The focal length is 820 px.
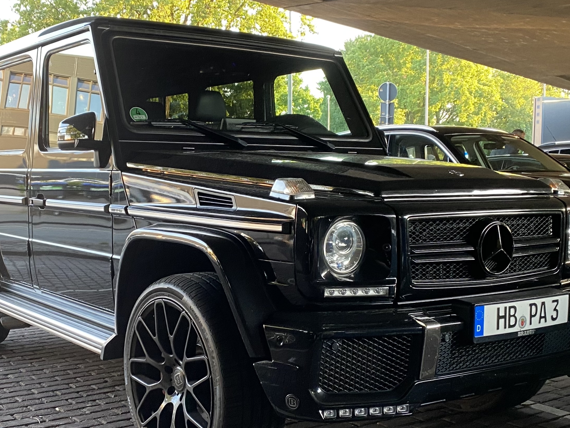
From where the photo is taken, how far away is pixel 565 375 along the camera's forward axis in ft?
12.1

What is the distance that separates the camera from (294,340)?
3104 mm

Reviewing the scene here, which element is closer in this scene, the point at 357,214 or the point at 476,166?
the point at 357,214

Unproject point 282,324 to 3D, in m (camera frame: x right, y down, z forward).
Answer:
(-0.01, 0.43, 3.17)

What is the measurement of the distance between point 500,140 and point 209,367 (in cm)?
640

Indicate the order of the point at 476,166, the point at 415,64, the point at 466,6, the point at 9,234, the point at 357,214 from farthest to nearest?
1. the point at 415,64
2. the point at 466,6
3. the point at 9,234
4. the point at 476,166
5. the point at 357,214

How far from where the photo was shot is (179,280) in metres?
3.60

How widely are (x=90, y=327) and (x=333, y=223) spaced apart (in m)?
1.89

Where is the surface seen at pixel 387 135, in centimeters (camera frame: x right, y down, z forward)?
(113, -86, 918)

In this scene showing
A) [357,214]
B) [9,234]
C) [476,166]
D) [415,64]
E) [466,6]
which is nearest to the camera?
[357,214]

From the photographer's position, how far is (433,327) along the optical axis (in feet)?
10.5

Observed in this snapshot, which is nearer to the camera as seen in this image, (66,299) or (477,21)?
(66,299)

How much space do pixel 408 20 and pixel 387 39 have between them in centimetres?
4953

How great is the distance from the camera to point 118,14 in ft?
95.6

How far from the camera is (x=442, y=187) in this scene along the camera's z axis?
3.55 m

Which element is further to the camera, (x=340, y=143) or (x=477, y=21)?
(x=477, y=21)

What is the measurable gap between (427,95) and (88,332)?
5029cm

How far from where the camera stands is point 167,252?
13.1 feet

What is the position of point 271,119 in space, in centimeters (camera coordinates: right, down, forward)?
(-8, -55, 489)

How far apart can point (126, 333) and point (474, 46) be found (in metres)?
12.9

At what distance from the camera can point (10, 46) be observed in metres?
5.73

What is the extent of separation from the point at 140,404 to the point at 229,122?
66.2 inches

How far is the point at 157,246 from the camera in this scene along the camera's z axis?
394 cm
